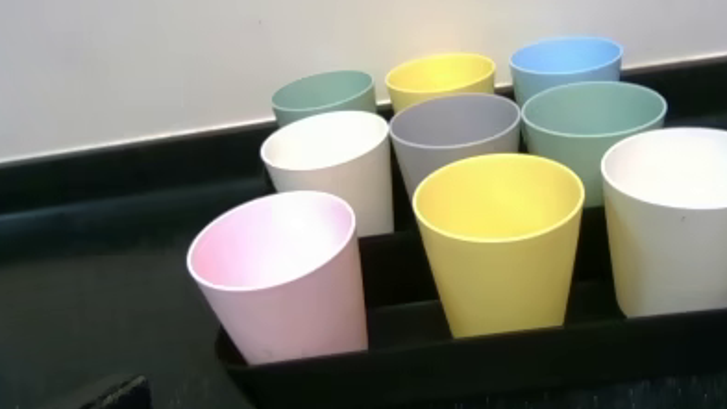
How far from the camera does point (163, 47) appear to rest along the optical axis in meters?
0.543

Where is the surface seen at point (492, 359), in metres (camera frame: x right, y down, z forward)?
(0.061, 0.073, 0.276)

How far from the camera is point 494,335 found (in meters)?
0.266

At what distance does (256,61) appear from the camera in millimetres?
546

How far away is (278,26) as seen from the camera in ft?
1.741

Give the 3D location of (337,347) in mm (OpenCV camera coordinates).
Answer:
(-12, 69, 290)

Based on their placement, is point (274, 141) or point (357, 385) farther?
point (274, 141)

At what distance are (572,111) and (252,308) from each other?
0.245m

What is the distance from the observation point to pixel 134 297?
0.441 m

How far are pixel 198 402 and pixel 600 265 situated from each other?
24.3 centimetres

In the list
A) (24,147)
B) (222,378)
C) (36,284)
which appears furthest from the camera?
(24,147)

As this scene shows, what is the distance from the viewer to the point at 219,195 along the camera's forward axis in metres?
0.559

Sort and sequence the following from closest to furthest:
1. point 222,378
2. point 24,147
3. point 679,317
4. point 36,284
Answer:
point 679,317
point 222,378
point 36,284
point 24,147

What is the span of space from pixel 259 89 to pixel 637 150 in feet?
1.155

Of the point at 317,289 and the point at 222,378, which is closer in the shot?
the point at 317,289

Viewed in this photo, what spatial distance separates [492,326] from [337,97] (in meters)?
0.271

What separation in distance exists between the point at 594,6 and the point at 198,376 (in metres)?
0.430

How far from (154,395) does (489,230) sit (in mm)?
213

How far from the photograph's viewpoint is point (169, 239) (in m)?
0.503

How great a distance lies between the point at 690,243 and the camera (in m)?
0.260

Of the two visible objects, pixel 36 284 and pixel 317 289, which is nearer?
pixel 317 289

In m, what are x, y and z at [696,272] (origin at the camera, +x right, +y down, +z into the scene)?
(0.156, 0.032, 0.268)

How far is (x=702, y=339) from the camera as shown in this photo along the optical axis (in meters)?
0.265
